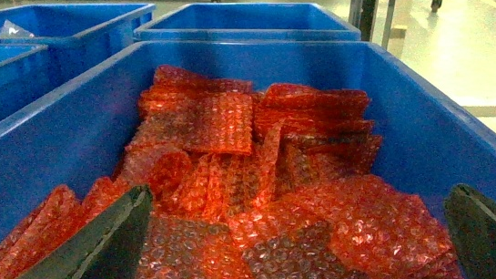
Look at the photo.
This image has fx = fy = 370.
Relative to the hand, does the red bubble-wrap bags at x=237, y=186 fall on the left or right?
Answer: left
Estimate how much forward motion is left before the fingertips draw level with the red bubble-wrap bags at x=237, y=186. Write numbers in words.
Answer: eighteen centimetres
